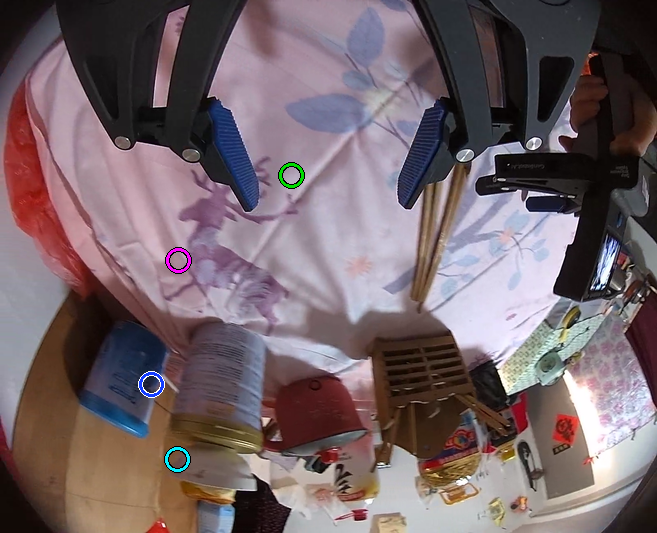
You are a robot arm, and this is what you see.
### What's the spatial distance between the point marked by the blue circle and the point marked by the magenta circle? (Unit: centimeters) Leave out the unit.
22.8

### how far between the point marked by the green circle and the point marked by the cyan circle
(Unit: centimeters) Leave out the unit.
35.7

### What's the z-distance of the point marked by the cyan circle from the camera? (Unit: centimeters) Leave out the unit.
20.6

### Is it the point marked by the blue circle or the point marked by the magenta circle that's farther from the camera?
point marked by the blue circle

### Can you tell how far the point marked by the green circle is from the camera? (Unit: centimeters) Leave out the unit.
21.5

